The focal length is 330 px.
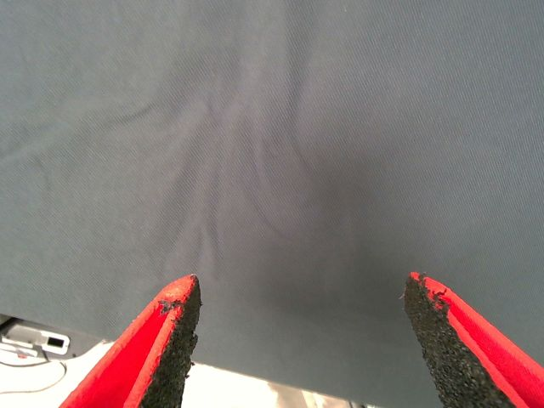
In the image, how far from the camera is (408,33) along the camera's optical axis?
0.501 ft

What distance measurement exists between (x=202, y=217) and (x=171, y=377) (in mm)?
109

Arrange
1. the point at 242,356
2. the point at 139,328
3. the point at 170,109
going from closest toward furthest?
the point at 139,328, the point at 170,109, the point at 242,356

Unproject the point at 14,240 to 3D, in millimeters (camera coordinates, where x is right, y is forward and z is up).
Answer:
(-136, 170, -16)

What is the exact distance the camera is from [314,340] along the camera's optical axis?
205 millimetres

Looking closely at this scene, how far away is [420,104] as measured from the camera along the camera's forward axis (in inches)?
6.45

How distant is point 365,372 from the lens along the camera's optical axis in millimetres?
216

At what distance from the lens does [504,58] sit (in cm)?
15.9

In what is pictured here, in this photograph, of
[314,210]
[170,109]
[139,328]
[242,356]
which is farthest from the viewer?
[242,356]

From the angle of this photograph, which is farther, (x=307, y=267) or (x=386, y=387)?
(x=386, y=387)

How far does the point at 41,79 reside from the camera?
14.6 centimetres

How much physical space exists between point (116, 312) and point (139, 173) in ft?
0.276

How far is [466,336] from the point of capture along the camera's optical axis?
0.072m

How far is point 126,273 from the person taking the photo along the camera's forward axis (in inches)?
7.11

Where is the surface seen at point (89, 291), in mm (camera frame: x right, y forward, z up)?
(-103, 182, -45)

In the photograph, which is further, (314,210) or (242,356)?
(242,356)

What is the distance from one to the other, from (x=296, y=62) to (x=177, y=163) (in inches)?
2.96

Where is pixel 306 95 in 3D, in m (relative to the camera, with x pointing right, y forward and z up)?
(0.016, 0.158, 0.055)

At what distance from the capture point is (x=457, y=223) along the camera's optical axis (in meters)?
0.187

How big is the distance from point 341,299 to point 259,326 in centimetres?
5.2

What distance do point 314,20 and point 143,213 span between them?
0.126m

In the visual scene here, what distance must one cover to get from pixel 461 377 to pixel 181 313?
0.065 metres
